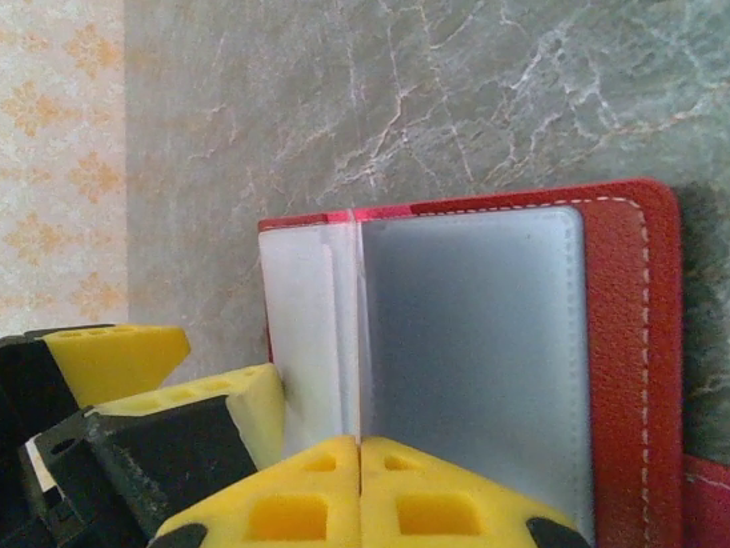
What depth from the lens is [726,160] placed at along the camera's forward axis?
7.2cm

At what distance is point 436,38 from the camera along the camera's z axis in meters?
0.123

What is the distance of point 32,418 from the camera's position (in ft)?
0.733

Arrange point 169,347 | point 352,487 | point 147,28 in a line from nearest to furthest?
point 352,487, point 169,347, point 147,28

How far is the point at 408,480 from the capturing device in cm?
7.4

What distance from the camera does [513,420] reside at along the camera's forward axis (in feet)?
0.322

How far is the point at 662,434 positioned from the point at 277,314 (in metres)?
0.126

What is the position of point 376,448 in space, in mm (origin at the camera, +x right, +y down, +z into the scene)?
(2, 28, 85)

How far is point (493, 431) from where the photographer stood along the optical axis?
10.3 centimetres

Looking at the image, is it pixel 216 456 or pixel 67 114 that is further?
pixel 67 114

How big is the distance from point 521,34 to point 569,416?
7.3 cm

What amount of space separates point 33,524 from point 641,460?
15.1 centimetres

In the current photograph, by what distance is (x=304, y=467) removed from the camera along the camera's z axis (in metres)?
0.079

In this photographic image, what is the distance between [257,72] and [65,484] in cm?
17.1

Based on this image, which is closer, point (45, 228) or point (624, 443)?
point (624, 443)

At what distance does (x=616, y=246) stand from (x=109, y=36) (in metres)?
0.669

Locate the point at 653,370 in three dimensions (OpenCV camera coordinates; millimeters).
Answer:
(43, 14, 77)

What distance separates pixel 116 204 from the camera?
24.28 inches

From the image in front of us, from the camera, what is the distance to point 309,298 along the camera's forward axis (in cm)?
15.6

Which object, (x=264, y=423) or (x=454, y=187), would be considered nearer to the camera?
(x=454, y=187)

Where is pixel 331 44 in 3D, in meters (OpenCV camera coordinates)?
(-0.011, -0.074, 0.167)

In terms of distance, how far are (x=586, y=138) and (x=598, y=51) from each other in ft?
0.047

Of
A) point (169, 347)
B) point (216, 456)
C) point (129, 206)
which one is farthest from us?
point (129, 206)
